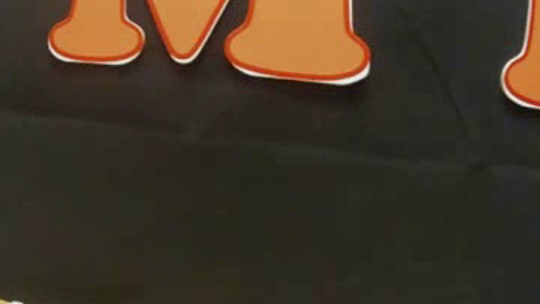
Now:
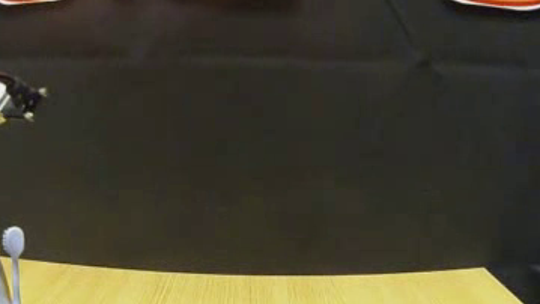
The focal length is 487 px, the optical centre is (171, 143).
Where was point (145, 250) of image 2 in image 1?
out of view
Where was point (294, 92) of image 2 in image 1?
[347, 183]
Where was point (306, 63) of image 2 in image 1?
[363, 155]
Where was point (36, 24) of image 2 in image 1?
[93, 86]
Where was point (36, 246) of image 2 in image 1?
[64, 301]
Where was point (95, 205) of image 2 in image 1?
[130, 271]
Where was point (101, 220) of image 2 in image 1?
[134, 285]
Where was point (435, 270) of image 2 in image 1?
out of view
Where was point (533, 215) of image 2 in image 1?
out of view
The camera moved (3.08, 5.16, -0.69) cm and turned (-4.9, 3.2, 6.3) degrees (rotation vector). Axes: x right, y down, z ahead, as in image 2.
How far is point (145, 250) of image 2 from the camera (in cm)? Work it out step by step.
Match in image 1: out of view, so can't triangulate
Depth ~ 66.1 cm
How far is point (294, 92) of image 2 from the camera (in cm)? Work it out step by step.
Match in image 1: (347, 183)
Lens distortion: too large to triangulate
Depth ~ 54.4 cm
